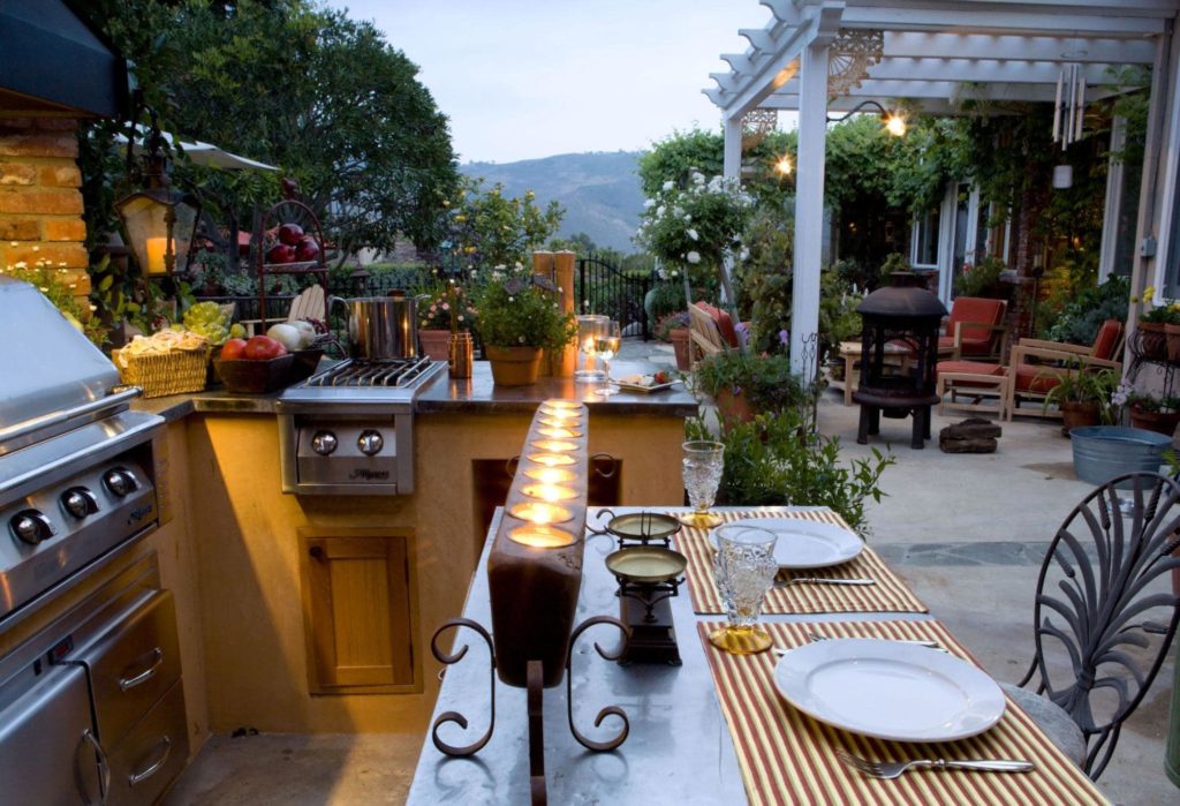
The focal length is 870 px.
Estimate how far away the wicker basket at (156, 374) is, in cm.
279.3
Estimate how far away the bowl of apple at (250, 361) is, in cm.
278.9
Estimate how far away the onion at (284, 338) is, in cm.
302.9
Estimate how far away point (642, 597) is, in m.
1.429
